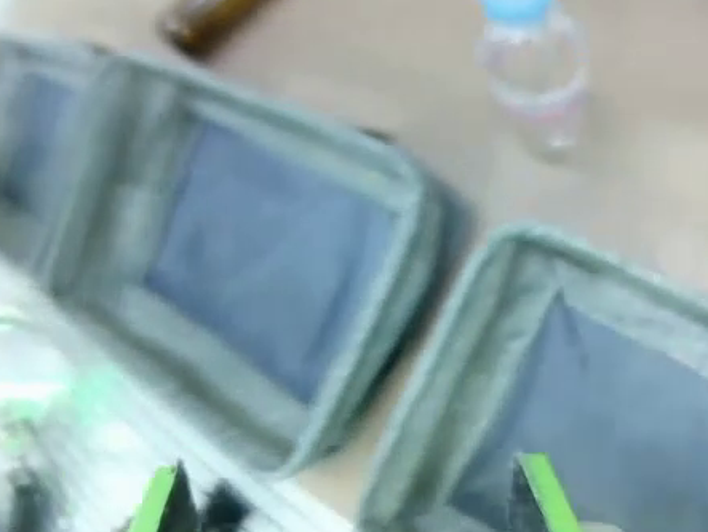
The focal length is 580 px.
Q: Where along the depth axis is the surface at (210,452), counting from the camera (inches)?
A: 25.0
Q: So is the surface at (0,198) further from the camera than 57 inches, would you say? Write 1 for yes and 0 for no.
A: 0
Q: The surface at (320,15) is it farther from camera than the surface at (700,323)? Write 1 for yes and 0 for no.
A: 1
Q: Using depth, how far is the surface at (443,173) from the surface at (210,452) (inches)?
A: 16.7
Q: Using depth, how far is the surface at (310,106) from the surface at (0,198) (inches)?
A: 18.0
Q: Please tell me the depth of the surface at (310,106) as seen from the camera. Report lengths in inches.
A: 18.9
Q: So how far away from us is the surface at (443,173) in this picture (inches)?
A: 16.5
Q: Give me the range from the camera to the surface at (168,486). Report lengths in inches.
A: 4.6
